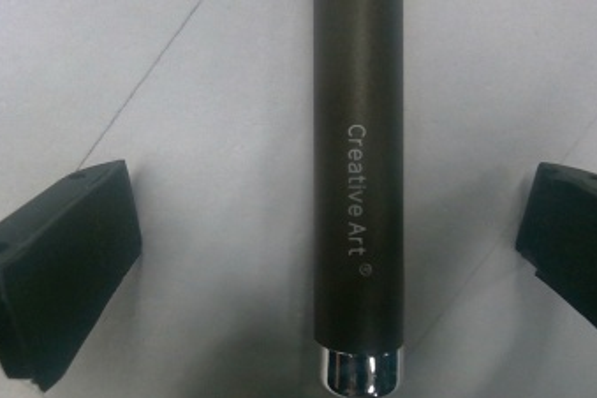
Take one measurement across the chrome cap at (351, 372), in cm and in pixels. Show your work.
Real size ≈ 1.6 cm
Edge pixels: (320, 372), (400, 374)
Size in pixels = √((400 - 320)² + (374 - 372)²) = 80 px
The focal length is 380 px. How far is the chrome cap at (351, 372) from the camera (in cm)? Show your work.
Distance = focal length × real size / size in pixels = 380 × 1.6 / 80 = 7.6 cm
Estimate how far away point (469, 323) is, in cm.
9.7
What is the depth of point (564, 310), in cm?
9.7
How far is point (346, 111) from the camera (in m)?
0.074
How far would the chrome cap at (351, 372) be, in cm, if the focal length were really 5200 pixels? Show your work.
Distance = focal length × real size / size in pixels = 5200 × 1.6 / 80 = 104.0 cm
